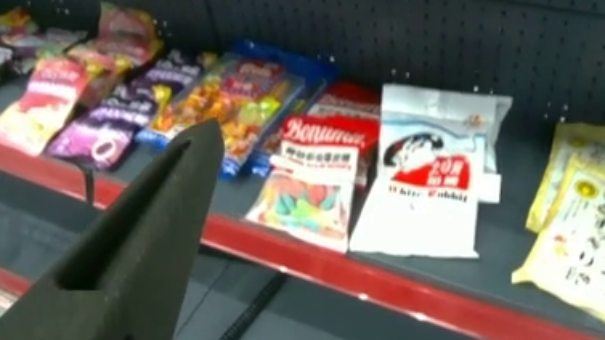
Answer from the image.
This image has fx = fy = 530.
Which one is more distant from the lens: the spot at (332, 326) or the spot at (87, 247)?
Answer: The spot at (332, 326).
In three-dimensional space, how far apart are the spot at (546, 34) and the spot at (349, 315)? Round it.
Answer: 59 centimeters.
Going by depth from the camera, is the spot at (42, 214) the nearer one relative to the spot at (471, 87)?
Answer: No.
Is it the spot at (79, 154) or the spot at (546, 34) that's closer to the camera?
Answer: The spot at (546, 34).
